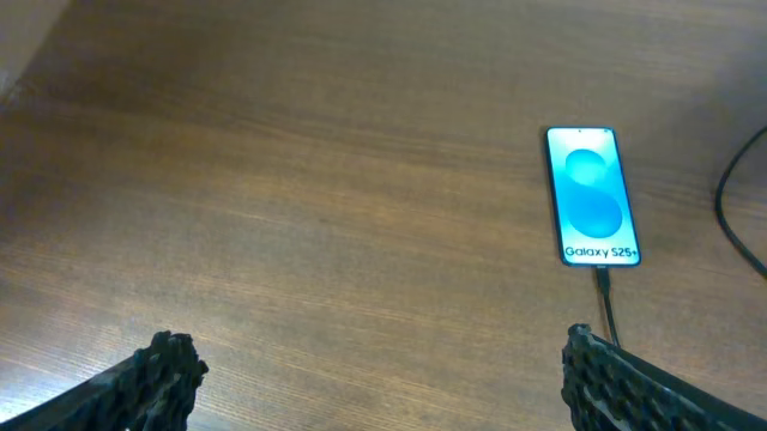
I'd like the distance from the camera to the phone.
15.9in.
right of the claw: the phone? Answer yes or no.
Yes.
